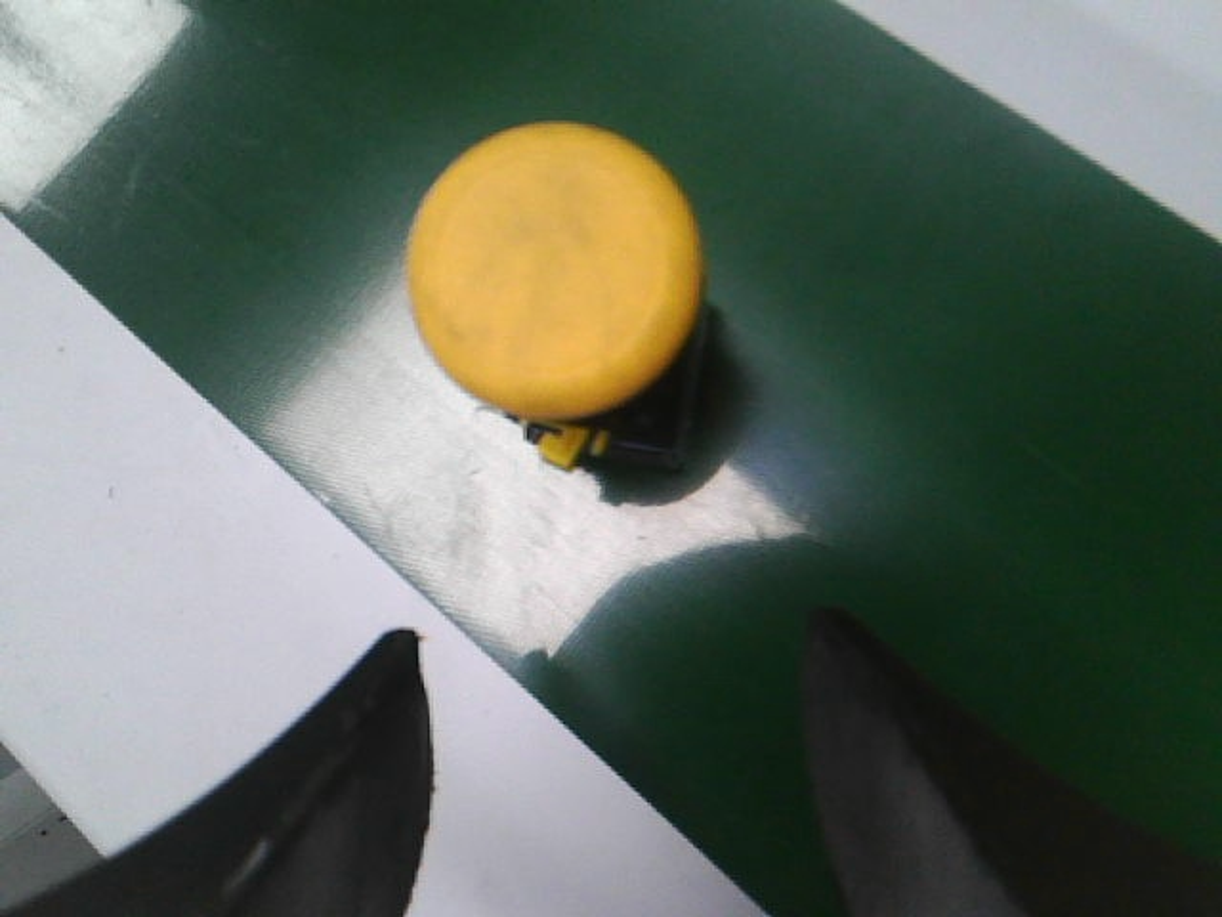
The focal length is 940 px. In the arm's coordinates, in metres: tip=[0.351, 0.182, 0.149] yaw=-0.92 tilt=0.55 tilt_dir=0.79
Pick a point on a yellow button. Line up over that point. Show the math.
Yellow button: at (554, 247)
Where the gripper would land: (656, 666)
Offset right in the picture ~ -0.007 m
Offset up in the picture ~ 0.055 m
Picture right, in the arm's axes = (cos(yaw), sin(yaw)) = (cos(-0.92), sin(-0.92)) = (0.606, -0.796)
Picture up, in the arm's axes = (-sin(yaw), cos(yaw)) = (0.796, 0.606)
Move = offset right * picture right + offset up * picture up = -0.007 * (0.606, -0.796) + 0.055 * (0.796, 0.606) = (0.040, 0.039) m
Goal = tip + move = (0.351, 0.182) + (0.040, 0.039) = (0.391, 0.221) m
Distance to move = sqrt(0.040**2 + 0.039**2) = 0.056 m
Lined up before the move (within 0.02 m)? 0.056 >= 0.02, so no
